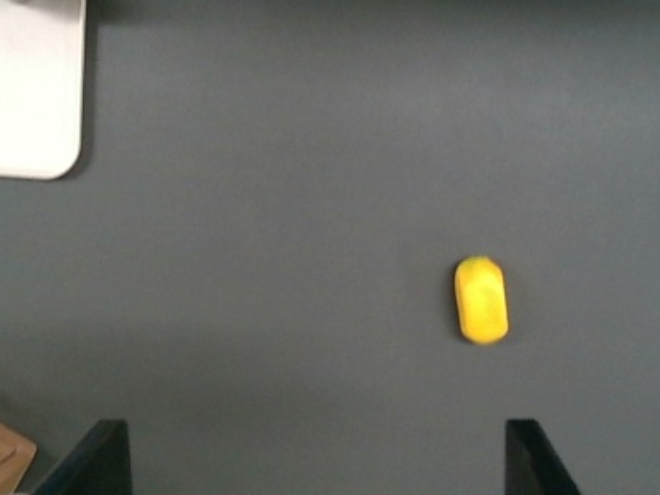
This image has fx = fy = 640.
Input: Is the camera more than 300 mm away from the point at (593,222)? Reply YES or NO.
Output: YES
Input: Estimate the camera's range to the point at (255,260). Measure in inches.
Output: Estimated at 24.6 in.
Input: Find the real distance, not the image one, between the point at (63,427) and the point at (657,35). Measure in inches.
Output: About 27.4 in.
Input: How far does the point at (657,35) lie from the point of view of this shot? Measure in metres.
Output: Estimated at 0.574 m.
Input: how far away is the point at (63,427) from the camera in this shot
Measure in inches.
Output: Roughly 26.0 in.
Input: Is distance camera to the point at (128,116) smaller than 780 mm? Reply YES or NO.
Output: YES
